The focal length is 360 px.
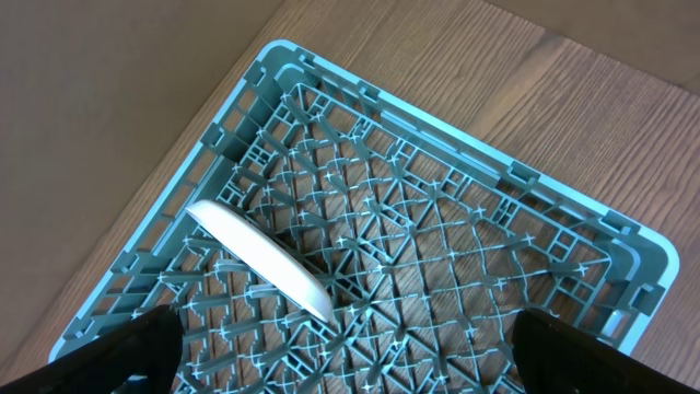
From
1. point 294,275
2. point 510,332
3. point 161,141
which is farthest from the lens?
point 161,141

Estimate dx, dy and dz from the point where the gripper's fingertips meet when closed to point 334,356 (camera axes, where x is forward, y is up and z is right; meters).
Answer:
(0.342, -0.163, -0.015)

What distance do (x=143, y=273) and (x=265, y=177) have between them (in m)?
0.204

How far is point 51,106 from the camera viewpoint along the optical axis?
394mm

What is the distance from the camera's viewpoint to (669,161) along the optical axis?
0.411 meters

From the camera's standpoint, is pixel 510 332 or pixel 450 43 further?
pixel 450 43

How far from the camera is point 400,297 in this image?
438mm

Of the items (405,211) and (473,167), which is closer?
(473,167)

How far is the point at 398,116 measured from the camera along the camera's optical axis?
418 millimetres

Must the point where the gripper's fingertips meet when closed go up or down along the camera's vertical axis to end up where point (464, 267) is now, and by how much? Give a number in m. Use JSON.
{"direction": "down", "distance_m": 0.052}

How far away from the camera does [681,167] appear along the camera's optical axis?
1.334 feet

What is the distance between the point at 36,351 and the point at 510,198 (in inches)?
28.27

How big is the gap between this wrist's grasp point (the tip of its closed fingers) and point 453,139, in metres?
0.319

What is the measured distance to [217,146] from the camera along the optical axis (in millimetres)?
459

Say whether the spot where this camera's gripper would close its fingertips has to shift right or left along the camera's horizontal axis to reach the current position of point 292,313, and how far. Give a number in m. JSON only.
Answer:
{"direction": "left", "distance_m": 0.070}

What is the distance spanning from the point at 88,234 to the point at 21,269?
0.085 m

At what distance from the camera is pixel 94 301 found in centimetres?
42.2

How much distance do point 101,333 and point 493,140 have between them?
1.869 ft

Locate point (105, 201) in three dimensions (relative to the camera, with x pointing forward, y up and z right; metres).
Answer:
(0.522, -0.009, -0.357)

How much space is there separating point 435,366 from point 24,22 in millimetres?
549

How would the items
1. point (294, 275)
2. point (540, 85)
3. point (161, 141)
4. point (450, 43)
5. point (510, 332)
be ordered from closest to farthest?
point (294, 275), point (510, 332), point (540, 85), point (450, 43), point (161, 141)

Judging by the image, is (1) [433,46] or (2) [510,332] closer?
(2) [510,332]

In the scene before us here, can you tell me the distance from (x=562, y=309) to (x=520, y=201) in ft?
0.418

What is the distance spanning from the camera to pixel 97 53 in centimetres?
40.0

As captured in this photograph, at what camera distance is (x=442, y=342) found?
0.417m

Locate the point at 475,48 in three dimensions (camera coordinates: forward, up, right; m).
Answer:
(0.490, 0.204, 0.178)

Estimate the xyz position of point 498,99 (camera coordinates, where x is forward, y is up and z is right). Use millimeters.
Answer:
(469, 128, 201)
